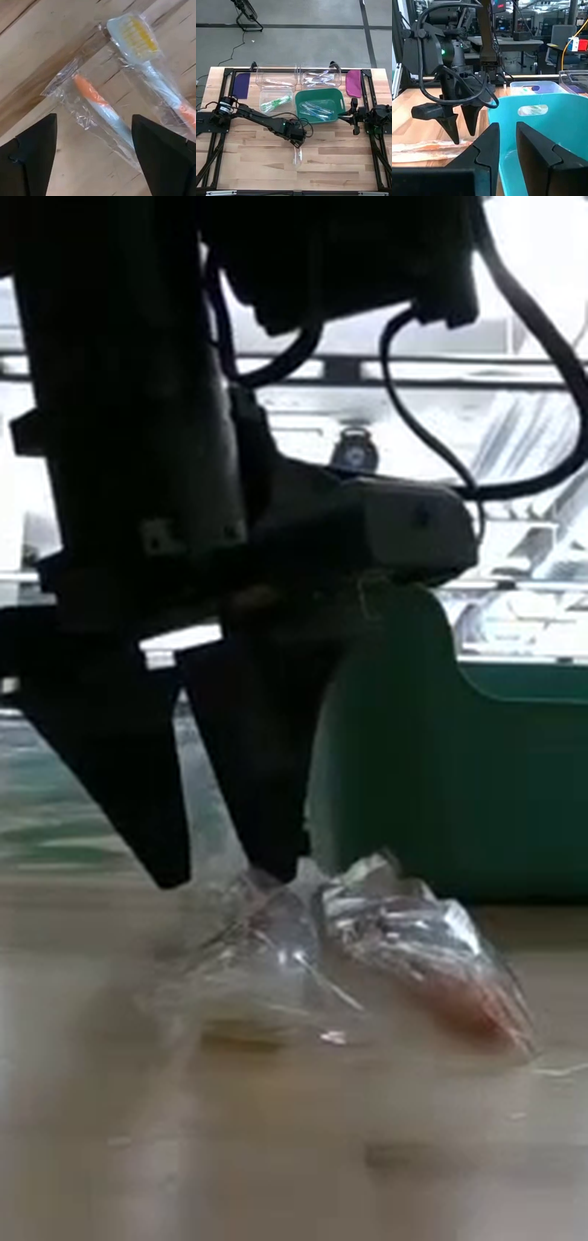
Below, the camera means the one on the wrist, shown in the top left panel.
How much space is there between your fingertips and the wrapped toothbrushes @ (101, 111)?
1.7 cm

